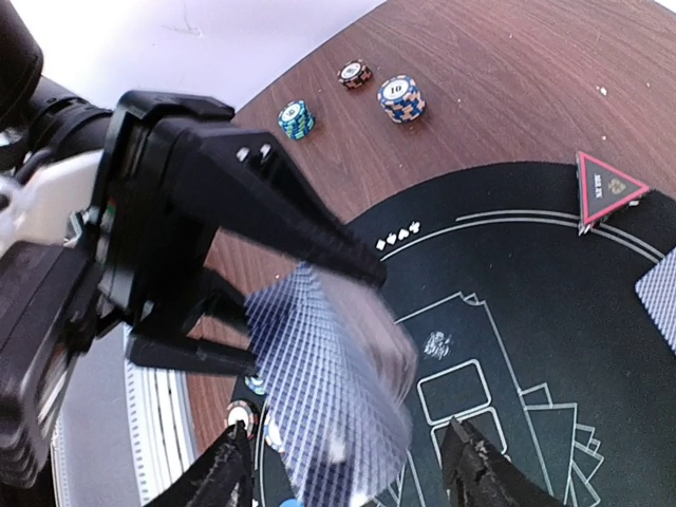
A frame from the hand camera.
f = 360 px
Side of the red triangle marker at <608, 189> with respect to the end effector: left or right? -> Right
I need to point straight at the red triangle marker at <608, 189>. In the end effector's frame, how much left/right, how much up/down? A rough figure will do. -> Right by 0.19 m, up by 0.04 m
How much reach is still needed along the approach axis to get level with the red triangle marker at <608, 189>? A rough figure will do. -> 0.14 m
